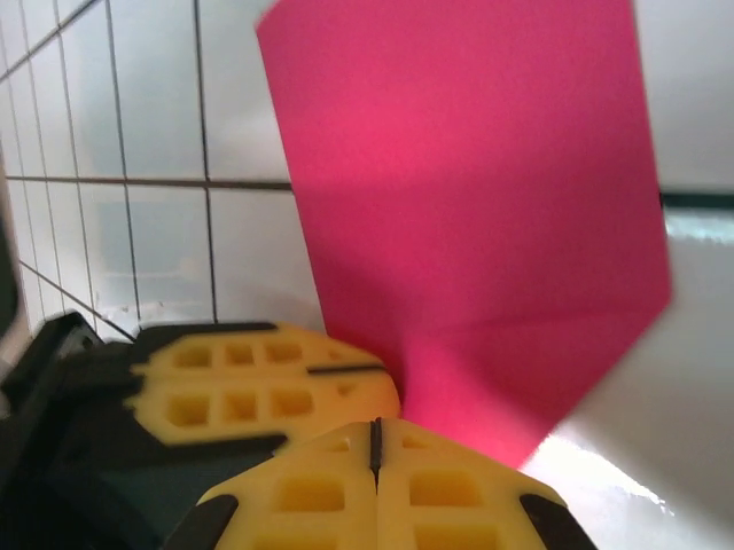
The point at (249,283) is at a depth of 7 inches.
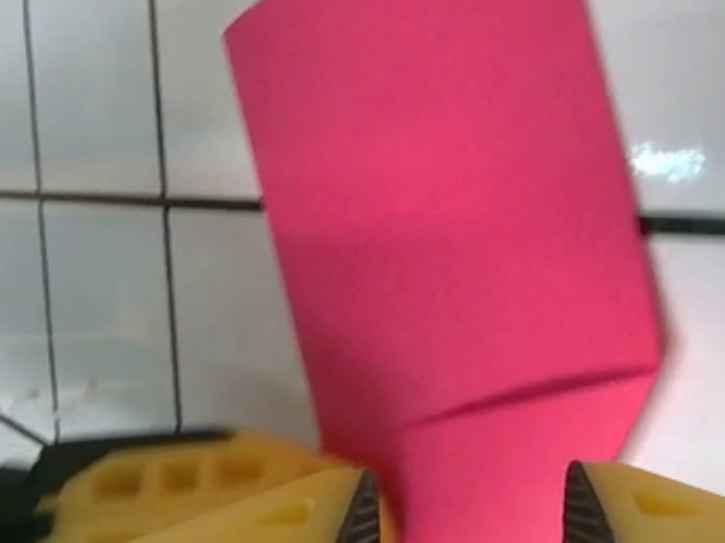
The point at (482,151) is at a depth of 6 inches.
